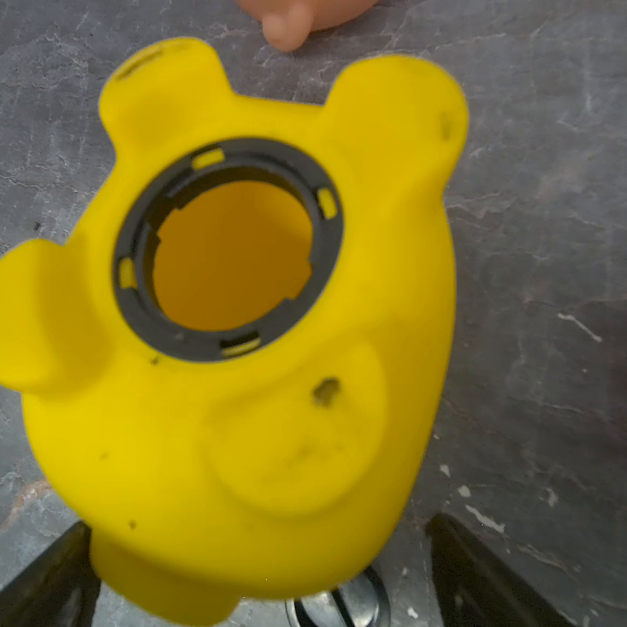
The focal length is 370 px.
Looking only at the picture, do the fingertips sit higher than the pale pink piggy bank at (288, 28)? no
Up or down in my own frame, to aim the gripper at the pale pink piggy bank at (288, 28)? up
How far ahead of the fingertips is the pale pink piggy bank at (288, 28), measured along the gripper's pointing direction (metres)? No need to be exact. 0.12 m
